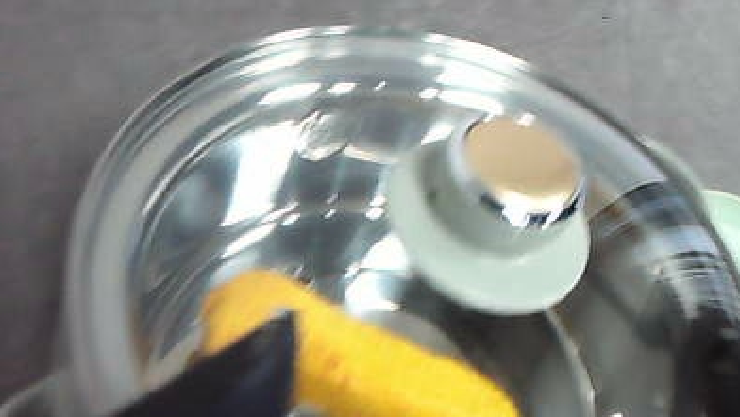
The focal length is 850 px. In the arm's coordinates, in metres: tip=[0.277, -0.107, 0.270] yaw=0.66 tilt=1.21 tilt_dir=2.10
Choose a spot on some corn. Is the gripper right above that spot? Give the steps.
Corn: pixel (378, 387)
Going straight down, the gripper lands: below the image
Error right in the image ≈ 0.010 m
Error up in the image ≈ 0.087 m
Image right, in the arm's axes = (cos(yaw), sin(yaw)) = (cos(0.66), sin(0.66)) = (0.790, 0.613)
Image up, in the arm's axes = (-sin(yaw), cos(yaw)) = (-0.613, 0.790)
Move = error right × image right + error up × image up = 0.010 × (0.790, 0.613) + 0.087 × (-0.613, 0.790) = (-0.045, 0.075) m
New position = tip + move = (0.277, -0.107) + (-0.045, 0.075) = (0.232, -0.032) m
Length of the move = √((-0.045)² + 0.075²) = 0.087 m
Lined up (within 0.02 m)? 0.087 ≥ 0.02, so no
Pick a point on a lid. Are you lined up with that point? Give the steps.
Lid: pixel (484, 217)
Going straight down, the gripper lands: below the image
Error right in the image ≈ 0.020 m
Error up in the image ≈ 0.094 m
Image right, in the arm's axes = (cos(yaw), sin(yaw)) = (cos(0.66), sin(0.66)) = (0.790, 0.613)
Image up, in the arm's axes = (-sin(yaw), cos(yaw)) = (-0.613, 0.790)
Move = error right × image right + error up × image up = 0.020 × (0.790, 0.613) + 0.094 × (-0.613, 0.790) = (-0.042, 0.087) m
New position = tip + move = (0.277, -0.107) + (-0.042, 0.087) = (0.235, -0.020) m
Length of the move = √((-0.042)² + 0.087²) = 0.097 m
Lined up (within 0.02 m)? 0.097 ≥ 0.02, so no
